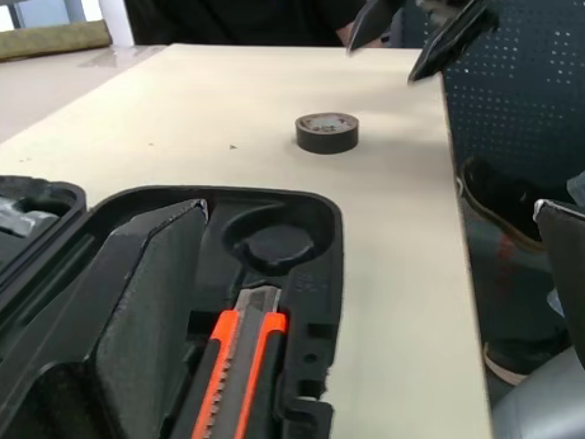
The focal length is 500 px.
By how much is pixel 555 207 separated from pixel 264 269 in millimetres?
168

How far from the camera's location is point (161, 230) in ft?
0.272

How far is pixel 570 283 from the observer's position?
0.087 m

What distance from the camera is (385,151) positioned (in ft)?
1.274

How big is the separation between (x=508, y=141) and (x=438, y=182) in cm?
99.6

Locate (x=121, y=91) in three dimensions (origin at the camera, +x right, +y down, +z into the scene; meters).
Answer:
(-0.188, -0.141, 0.558)

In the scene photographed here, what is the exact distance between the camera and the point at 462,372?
20.6cm

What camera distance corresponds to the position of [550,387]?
0.396 metres

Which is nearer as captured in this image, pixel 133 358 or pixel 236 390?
pixel 133 358

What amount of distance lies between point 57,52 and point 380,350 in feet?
2.304

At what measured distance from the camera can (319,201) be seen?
0.272m

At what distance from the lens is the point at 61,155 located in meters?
0.413

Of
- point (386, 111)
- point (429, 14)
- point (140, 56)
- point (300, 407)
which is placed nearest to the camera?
point (300, 407)

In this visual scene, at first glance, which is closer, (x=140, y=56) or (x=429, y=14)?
(x=429, y=14)

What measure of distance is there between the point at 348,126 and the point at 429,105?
0.387ft

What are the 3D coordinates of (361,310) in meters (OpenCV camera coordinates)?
(0.033, 0.043, 0.241)

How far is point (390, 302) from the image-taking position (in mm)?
244

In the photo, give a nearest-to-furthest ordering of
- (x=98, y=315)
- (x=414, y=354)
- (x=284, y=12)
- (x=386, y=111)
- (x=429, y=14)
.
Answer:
(x=98, y=315)
(x=414, y=354)
(x=429, y=14)
(x=386, y=111)
(x=284, y=12)

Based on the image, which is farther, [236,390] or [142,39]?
[142,39]

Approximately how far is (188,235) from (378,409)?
0.133 metres

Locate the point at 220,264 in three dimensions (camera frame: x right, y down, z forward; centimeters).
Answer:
(-3.4, 2.1, 24.0)

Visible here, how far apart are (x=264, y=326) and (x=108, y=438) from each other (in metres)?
0.143

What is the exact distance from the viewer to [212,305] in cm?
22.2
